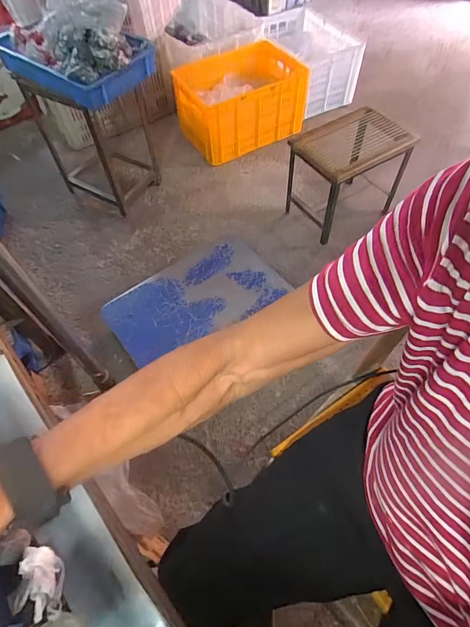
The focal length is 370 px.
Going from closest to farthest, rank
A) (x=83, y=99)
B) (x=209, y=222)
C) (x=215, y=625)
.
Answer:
(x=215, y=625)
(x=83, y=99)
(x=209, y=222)

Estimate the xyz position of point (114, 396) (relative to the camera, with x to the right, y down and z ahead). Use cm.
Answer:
(-8.4, 5.8, 25.7)

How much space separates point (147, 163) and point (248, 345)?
4.977ft

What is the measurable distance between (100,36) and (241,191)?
717 mm

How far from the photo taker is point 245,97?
4.445ft

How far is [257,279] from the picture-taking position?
3.669 feet

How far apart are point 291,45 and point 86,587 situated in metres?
2.069

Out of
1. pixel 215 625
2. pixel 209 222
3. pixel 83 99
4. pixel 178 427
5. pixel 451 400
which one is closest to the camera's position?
pixel 451 400

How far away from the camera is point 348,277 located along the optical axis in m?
0.256

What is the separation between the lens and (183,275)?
1170 millimetres

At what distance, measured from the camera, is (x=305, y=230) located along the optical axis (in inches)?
52.21

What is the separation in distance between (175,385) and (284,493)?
29.7cm

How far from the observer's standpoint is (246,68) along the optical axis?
166.2cm

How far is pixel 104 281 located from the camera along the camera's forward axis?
1.282 metres

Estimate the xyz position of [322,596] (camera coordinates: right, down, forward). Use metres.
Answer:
(0.104, 0.336, 0.438)

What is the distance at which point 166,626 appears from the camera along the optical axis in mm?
295

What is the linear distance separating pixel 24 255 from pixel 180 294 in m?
0.693

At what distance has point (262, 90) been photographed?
1402 millimetres

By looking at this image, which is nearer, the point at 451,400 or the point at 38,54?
the point at 451,400

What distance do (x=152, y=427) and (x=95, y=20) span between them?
1.109m

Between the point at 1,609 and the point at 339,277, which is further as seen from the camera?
the point at 1,609

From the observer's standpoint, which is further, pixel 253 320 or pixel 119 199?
pixel 119 199

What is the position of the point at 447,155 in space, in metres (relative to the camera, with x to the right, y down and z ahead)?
(0.873, -0.647, 1.509)
